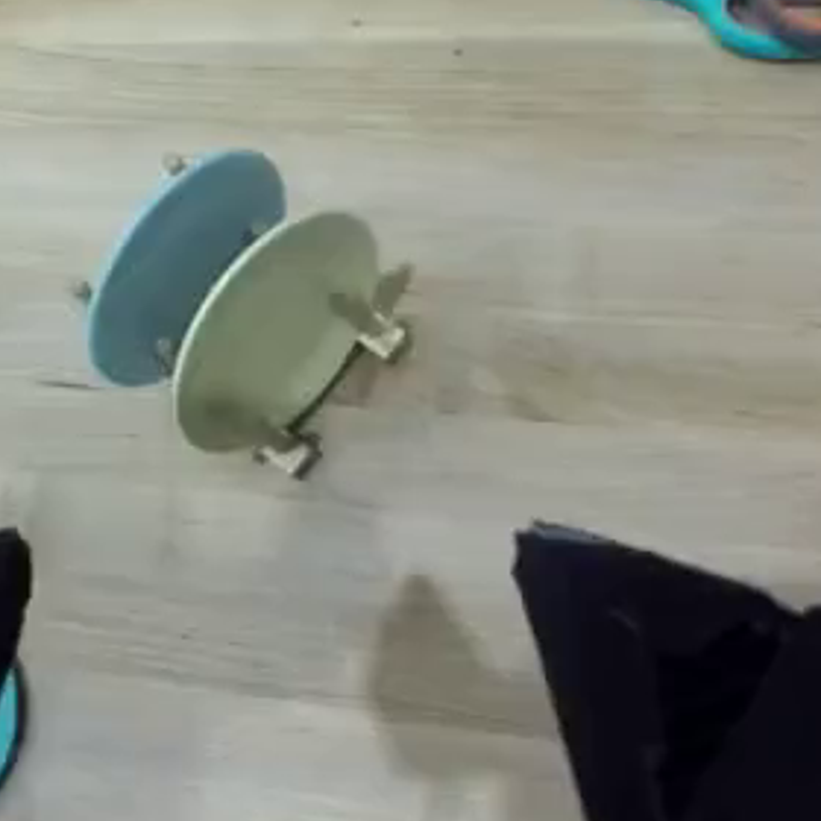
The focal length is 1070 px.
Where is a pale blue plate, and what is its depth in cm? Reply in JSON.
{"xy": [183, 250], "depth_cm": 42.4}
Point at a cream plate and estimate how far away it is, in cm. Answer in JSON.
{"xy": [274, 324], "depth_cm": 43.5}
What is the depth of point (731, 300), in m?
0.465
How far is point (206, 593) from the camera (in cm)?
49.9
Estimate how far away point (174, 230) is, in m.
0.414
